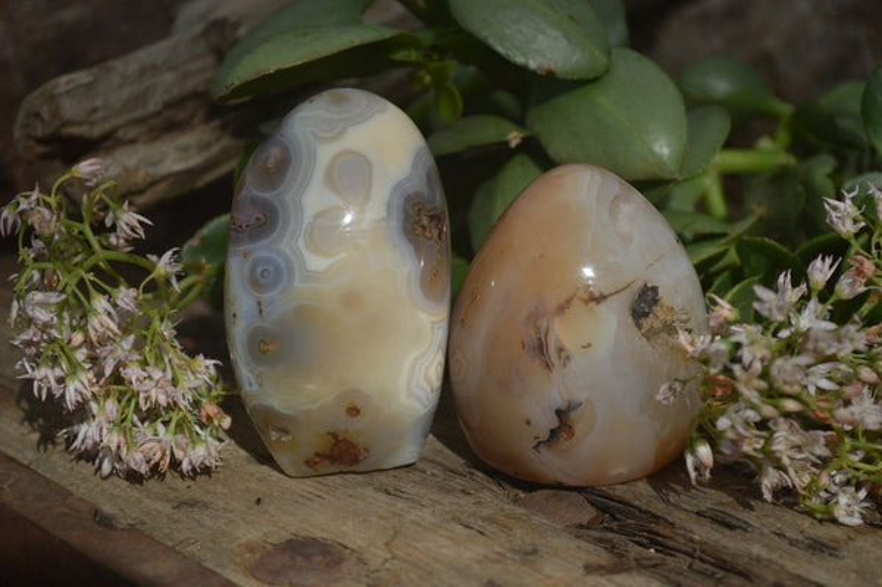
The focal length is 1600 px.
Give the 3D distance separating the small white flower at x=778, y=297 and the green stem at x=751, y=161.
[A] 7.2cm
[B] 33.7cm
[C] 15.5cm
C
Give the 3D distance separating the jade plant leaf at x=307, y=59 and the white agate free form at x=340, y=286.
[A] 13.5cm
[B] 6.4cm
B
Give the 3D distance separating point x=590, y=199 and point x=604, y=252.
1.4cm.
